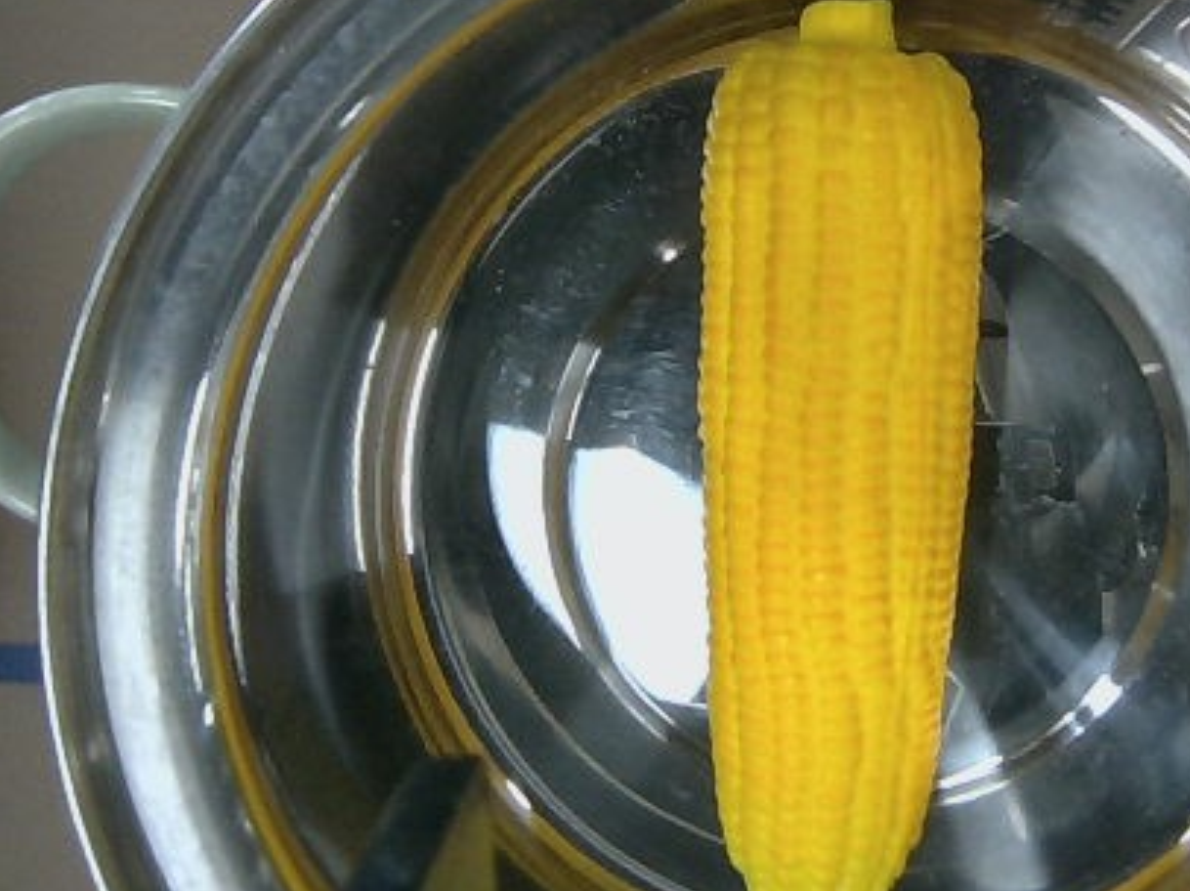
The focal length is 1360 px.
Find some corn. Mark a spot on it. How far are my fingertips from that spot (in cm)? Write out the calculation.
Where the fingertips would meet: pixel (895, 781), depth ≈ 16.0 cm
Corn: pixel (842, 162), depth ≈ 22.5 cm
Ahead = object depth - fingertip depth = 22.5 - 16.0 = 6.5 cm
Right of the fingertips ≈ -0.4 cm
Down from the fingertips ≈ -7.9 cm
Total distance = sqrt(ahead^2 + right^2 + down^2) = sqrt(6.5^2 + (-0.4)^2 + (-7.9)^2) = 10.2 cm
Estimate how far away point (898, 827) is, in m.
0.24
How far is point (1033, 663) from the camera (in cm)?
28.5
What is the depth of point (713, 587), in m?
0.24
